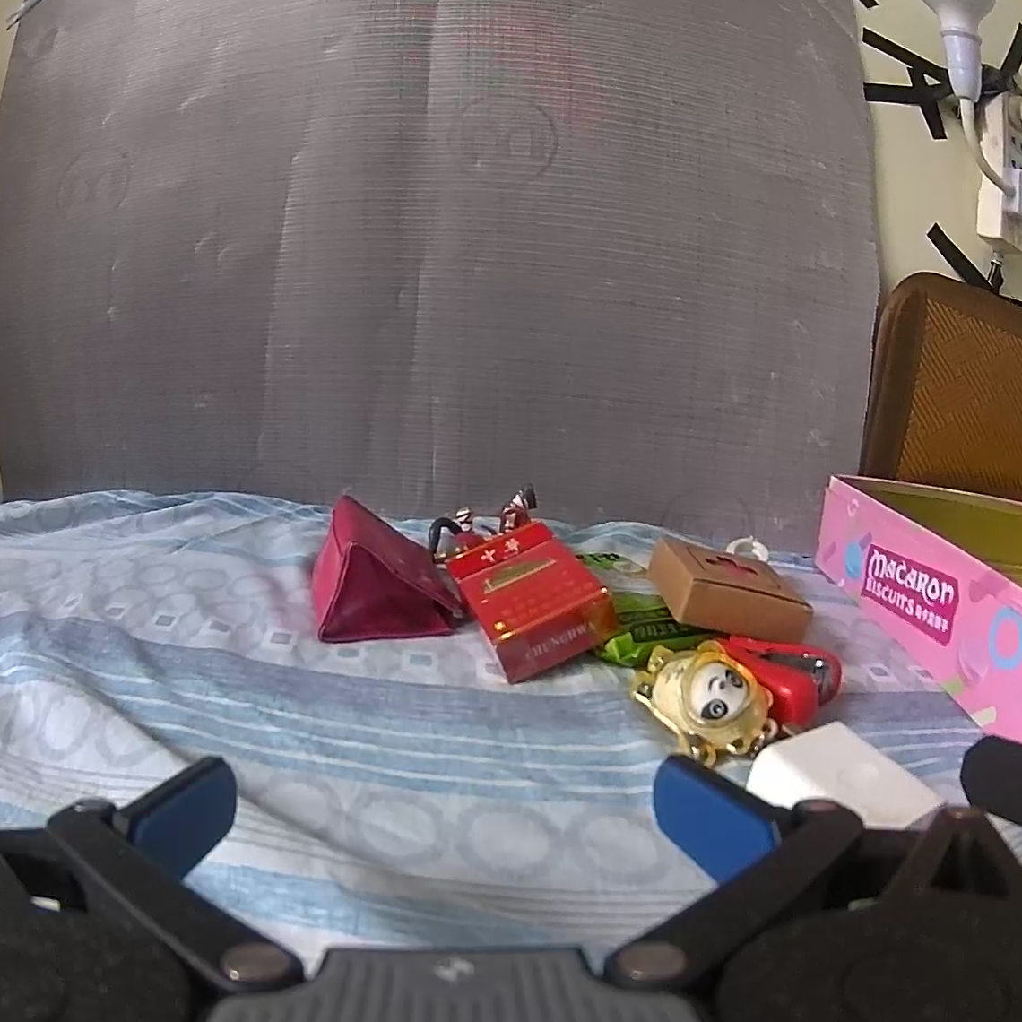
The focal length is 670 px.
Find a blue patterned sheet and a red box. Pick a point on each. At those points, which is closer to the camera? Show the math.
Blue patterned sheet: pixel (6, 661), depth ≈ 25.4 cm
Red box: pixel (539, 603), depth ≈ 28.5 cm
Depths: 25.4 < 28.5
Closer to the camera: blue patterned sheet
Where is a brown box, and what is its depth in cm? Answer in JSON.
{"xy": [714, 592], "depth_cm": 27.7}
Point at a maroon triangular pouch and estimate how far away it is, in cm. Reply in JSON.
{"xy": [375, 584], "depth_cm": 30.9}
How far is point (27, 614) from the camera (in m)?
0.305
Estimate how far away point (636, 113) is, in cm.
37.1
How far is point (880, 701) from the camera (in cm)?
26.4
